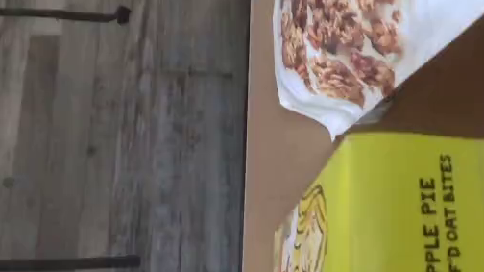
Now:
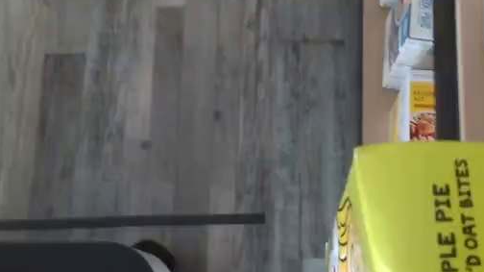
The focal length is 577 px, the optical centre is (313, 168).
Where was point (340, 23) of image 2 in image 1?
[228, 57]
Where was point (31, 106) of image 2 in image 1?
out of view
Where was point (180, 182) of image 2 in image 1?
[45, 222]
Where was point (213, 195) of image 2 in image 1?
[83, 237]
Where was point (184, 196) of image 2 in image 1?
[50, 238]
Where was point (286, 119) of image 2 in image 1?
[168, 155]
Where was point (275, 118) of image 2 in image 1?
[155, 154]
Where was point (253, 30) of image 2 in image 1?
[135, 60]
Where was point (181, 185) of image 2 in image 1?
[46, 226]
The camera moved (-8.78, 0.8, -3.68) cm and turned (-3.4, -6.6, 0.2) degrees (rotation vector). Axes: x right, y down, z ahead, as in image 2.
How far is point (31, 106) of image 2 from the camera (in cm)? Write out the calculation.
In image 1: out of view, so can't triangulate
Estimated depth: about 110.3 cm
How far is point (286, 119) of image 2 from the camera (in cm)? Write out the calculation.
In image 1: (168, 155)
Lens distortion: small
Corrected for the turn = (168, 155) rotated by (3.4, 6.6, -0.2) degrees = (237, 122)
Shift in x = 237 - 286 = -49 px
Pixels from centre = 237 - 313 = -76 px
Depth = (focal length * move right - pixels from centre * move ahead) / shift = (577 * (-8.78) - (-76) * (-3.68)) / (-49) = (-5066.06 - 279.68) / (-49) = -5345.74 / (-49) = 109.1 cm
